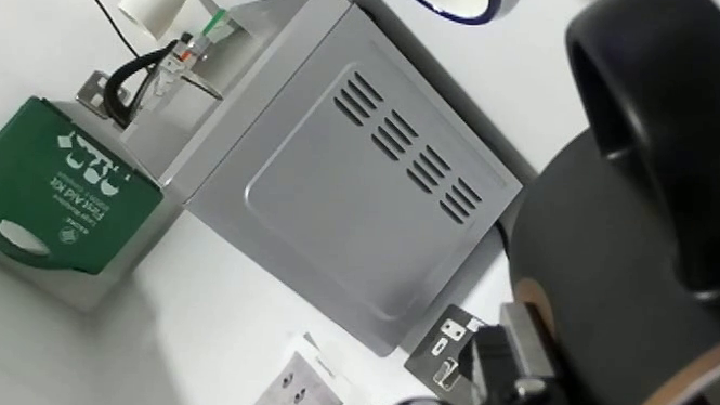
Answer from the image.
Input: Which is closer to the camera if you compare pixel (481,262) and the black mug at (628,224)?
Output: the black mug at (628,224)
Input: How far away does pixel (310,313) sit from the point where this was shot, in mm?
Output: 898 millimetres
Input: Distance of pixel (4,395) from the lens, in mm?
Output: 967 millimetres
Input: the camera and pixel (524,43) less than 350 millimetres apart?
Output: nope
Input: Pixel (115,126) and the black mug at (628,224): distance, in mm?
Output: 1358 millimetres
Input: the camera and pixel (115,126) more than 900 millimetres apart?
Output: yep
